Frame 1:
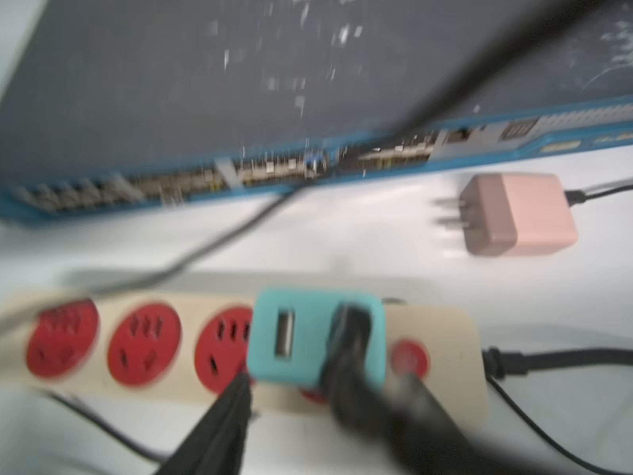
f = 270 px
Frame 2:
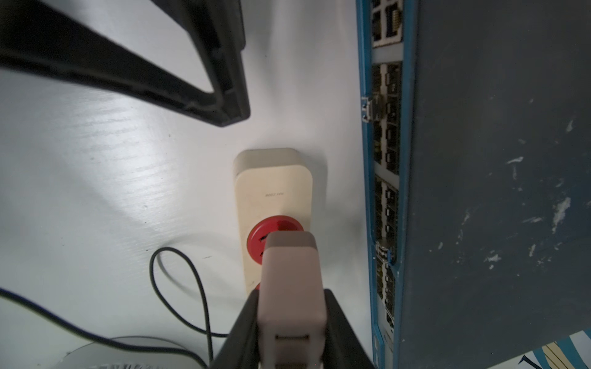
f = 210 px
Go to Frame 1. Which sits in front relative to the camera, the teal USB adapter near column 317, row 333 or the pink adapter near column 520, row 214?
teal USB adapter

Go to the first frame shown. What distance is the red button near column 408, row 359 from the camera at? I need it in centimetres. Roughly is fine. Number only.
12

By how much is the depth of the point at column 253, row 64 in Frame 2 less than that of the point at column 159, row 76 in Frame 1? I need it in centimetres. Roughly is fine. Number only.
7

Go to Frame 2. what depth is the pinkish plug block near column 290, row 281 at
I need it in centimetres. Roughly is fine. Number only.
8

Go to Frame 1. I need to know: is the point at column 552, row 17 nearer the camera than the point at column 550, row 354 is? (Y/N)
N.

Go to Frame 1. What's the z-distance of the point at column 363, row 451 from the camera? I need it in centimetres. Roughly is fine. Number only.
13

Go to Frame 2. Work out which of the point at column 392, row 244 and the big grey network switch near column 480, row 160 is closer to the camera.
big grey network switch near column 480, row 160

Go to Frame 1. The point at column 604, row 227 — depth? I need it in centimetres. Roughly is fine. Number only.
16

